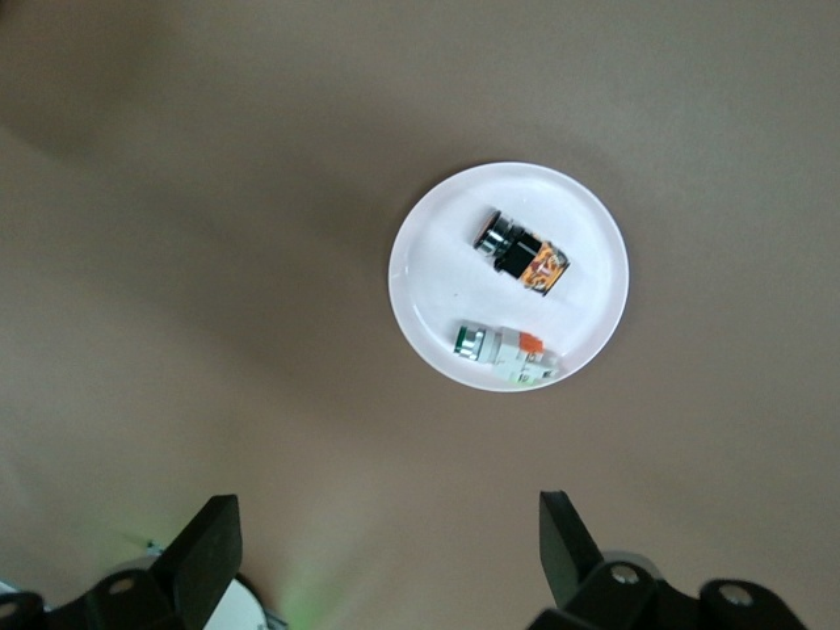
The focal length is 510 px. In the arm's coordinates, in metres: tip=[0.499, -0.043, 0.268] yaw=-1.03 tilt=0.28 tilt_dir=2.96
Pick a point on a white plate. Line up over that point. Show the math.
White plate: at (444, 285)
Where the gripper would land: (467, 285)
Gap right in the image ≈ -0.019 m
Gap up in the image ≈ -0.001 m
Image right, in the arm's axes = (cos(yaw), sin(yaw)) = (cos(-1.03), sin(-1.03)) = (0.515, -0.857)
Image up, in the arm's axes = (-sin(yaw), cos(yaw)) = (0.857, 0.515)
Move = gap right · image right + gap up · image up = -0.019 · (0.515, -0.857) + (-0.001) · (0.857, 0.515) = (-0.011, 0.016) m
Goal = tip + move = (0.499, -0.043) + (-0.011, 0.016) = (0.488, -0.027) m
Distance to move = √((-0.011)² + 0.016²) = 0.019 m
Lined up before moving (within 0.02 m)? 0.019 < 0.02, so yes
